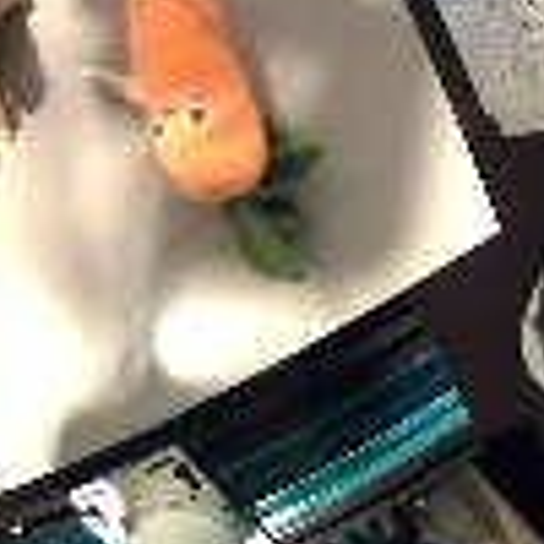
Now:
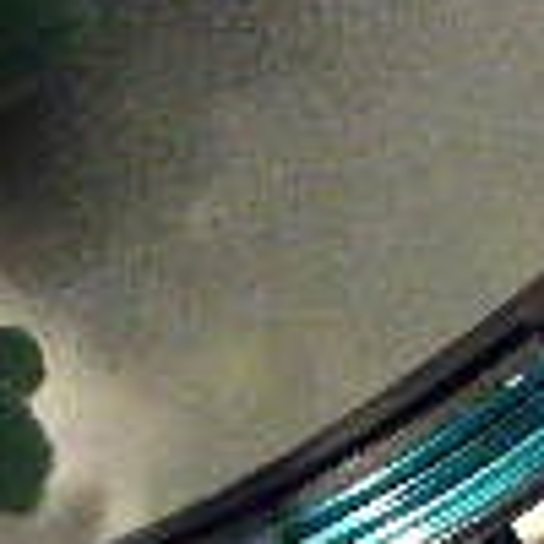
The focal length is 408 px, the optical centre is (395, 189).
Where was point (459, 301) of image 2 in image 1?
[387, 287]
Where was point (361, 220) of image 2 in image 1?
[364, 259]
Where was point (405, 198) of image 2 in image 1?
[374, 255]
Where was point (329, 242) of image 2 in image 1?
[356, 263]
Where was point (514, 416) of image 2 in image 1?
[422, 387]
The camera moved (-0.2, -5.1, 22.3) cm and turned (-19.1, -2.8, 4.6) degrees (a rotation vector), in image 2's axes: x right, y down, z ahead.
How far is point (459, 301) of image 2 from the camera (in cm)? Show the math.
In image 1: (387, 287)
Lens distortion: small
Without the rotation = (387, 287) rotated by (19.1, 2.8, -4.6) degrees = (409, 149)
Disparity in y = 149 − 301 = -152 px
Pixels from centre = 149 − 189 = -40 px
Depth = (focal length × move down − pixels from centre × move ahead) / disparity = (408 × (-5.1) − (-40) × 22.3) / (-152) = (-2080.8 − (-892)) / (-152) = -1188.8 / (-152) = 7.8 cm
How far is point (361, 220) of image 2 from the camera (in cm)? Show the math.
In image 1: (364, 259)
Lens distortion: small
Without the rotation = (364, 259) rotated by (19.1, 2.8, -4.6) degrees = (384, 123)
Disparity in y = 123 − 220 = -97 px
Pixels from centre = 123 − 189 = -66 px
Depth = (focal length × move down − pixels from centre × move ahead) / disparity = (408 × (-5.1) − (-66) × 22.3) / (-97) = (-2080.8 − (-1471.8)) / (-97) = -609 / (-97) = 6.3 cm
